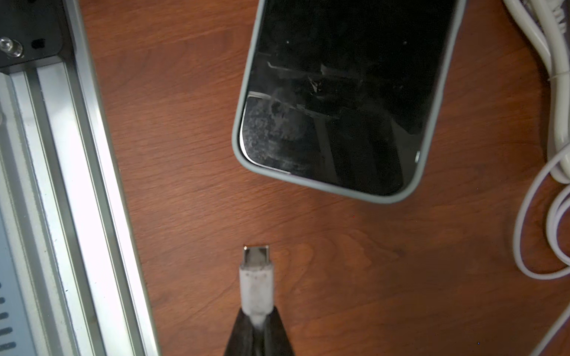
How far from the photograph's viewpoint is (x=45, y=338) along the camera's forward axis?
6.77 inches

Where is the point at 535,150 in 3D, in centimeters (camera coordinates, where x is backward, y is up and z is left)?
(-23.1, 2.1, -20.6)

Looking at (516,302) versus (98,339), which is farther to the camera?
(516,302)

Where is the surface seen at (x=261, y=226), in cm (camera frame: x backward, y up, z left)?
(-19.7, -3.6, 2.0)

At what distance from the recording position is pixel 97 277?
17.9 centimetres

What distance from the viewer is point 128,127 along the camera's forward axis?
180mm

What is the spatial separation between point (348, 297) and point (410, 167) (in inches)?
4.27

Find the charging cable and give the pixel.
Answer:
[256,289]

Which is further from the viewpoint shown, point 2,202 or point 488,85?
point 488,85

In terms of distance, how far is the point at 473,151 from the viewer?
222 mm

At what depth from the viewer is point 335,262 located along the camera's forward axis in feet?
0.678

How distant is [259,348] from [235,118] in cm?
15.0

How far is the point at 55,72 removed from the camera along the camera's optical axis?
17.0cm

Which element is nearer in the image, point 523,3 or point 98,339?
point 98,339

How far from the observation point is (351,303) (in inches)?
8.24

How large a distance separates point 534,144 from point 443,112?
8.3cm

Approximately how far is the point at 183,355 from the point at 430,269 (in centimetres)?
21.1

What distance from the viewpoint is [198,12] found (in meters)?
0.187

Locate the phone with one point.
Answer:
[347,77]
